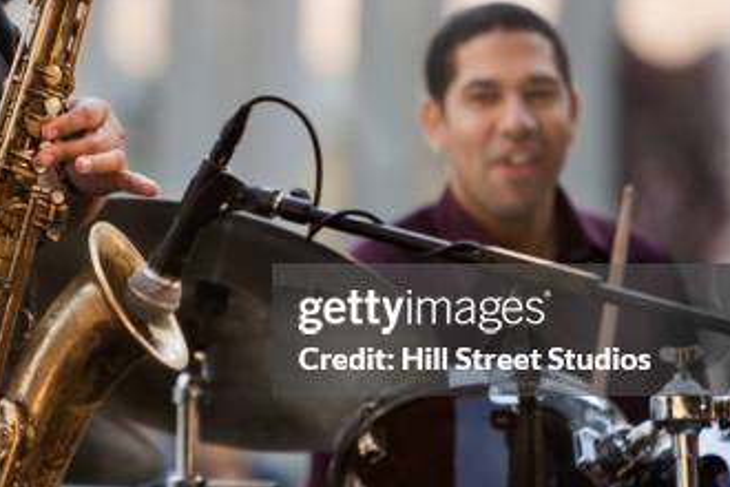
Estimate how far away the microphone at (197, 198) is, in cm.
849.2
